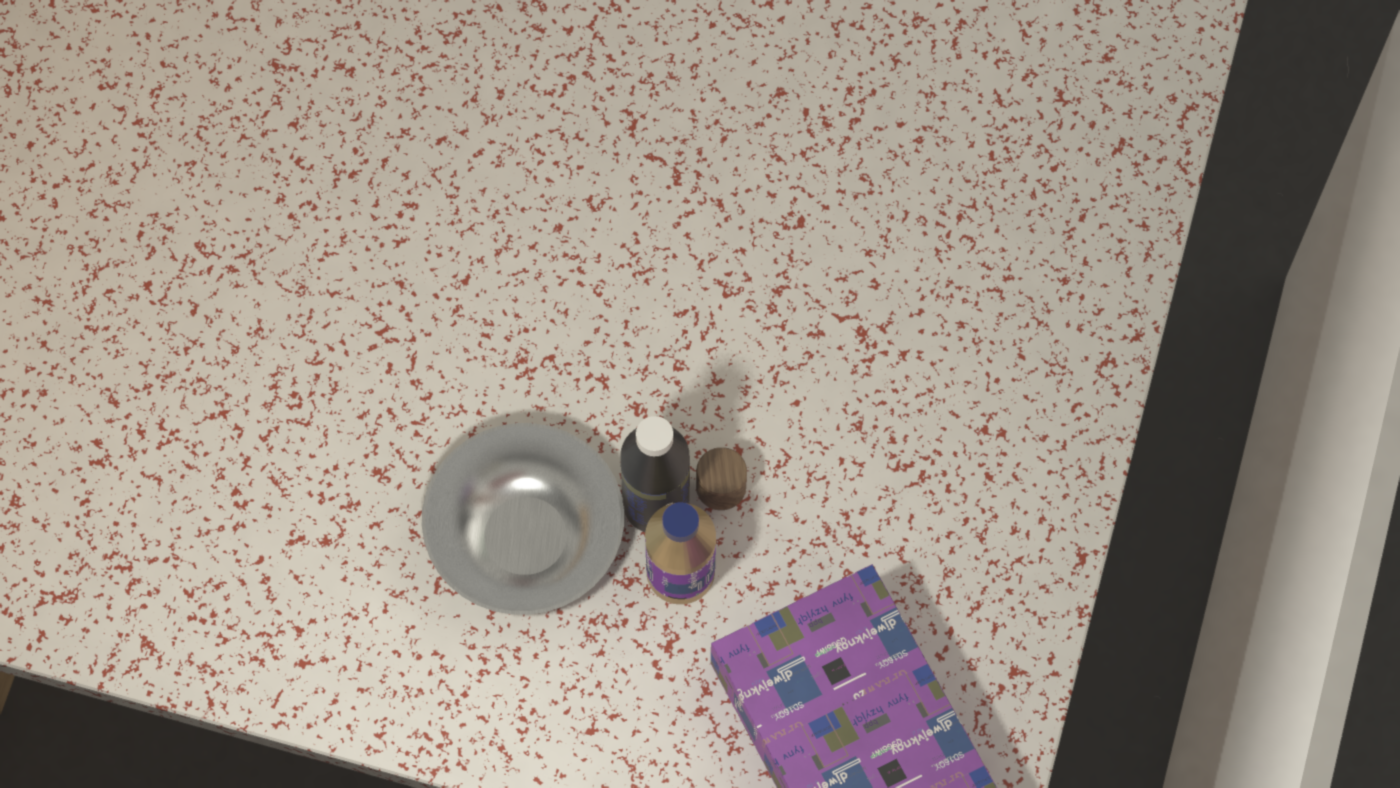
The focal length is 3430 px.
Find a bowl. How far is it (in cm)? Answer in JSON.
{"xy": [522, 518], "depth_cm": 294.2}
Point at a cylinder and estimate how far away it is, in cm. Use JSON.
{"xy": [721, 478], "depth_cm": 291.6}
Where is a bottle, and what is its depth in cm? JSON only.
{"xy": [680, 553], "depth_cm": 281.9}
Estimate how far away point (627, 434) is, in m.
2.974
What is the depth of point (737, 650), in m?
2.842
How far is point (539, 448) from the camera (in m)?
2.939
